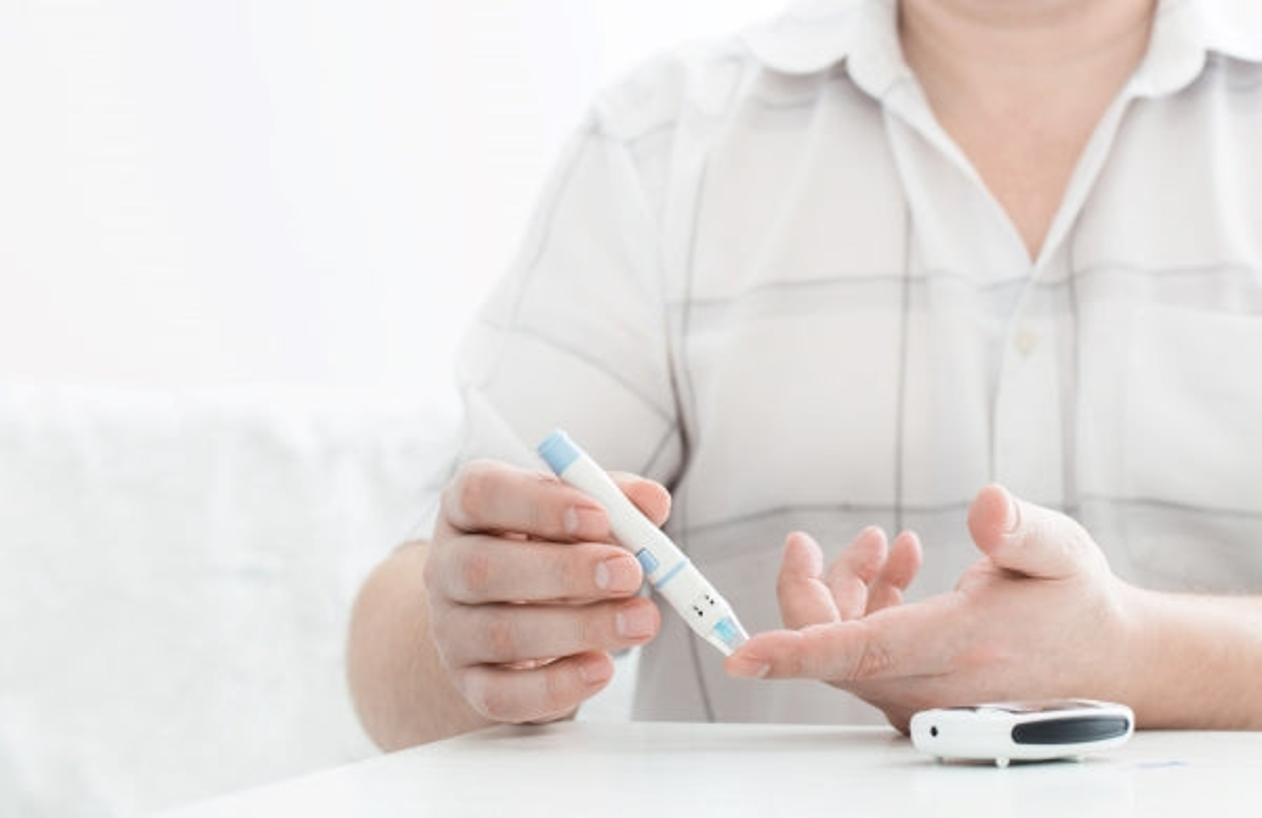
Before I do anything, I need to know how wide the lancing device is. Give it in centimetres. 1.3 centimeters
From the image, estimate how long the lancing device really is. Give it in centimetres. 10.0 centimeters
